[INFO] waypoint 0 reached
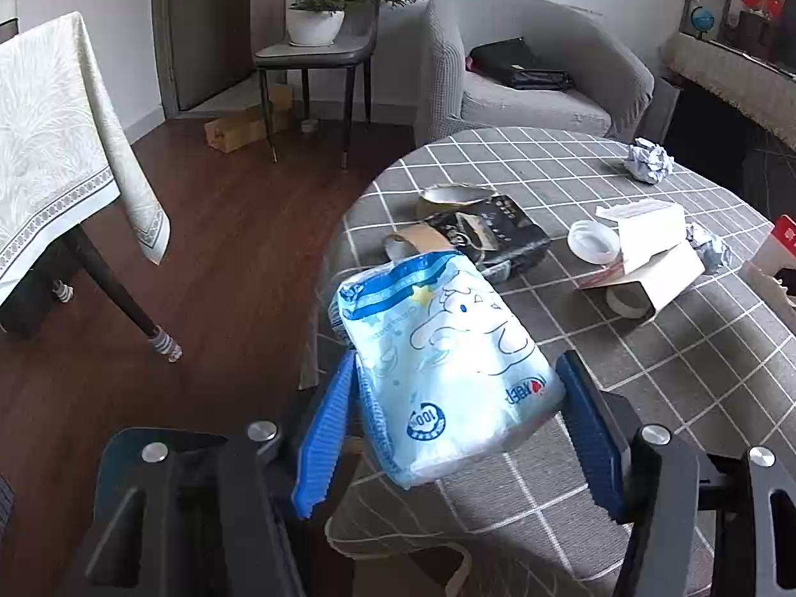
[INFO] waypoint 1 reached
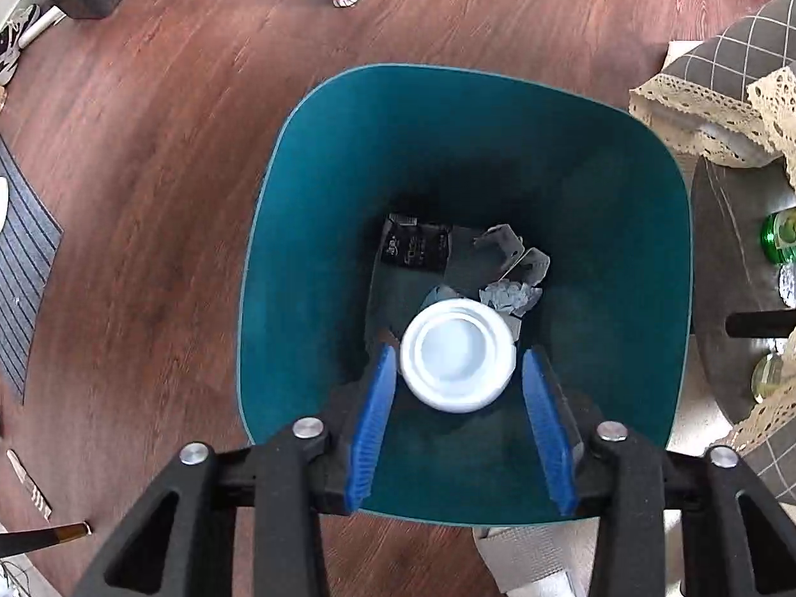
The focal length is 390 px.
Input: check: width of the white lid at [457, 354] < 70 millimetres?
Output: Yes.
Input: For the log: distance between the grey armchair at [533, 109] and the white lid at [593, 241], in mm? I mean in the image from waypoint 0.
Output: Approximately 891 millimetres.
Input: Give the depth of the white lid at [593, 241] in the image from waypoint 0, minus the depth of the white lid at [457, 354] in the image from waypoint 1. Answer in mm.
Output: 157 millimetres.
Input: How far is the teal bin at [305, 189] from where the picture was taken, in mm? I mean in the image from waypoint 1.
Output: Approximately 213 millimetres.
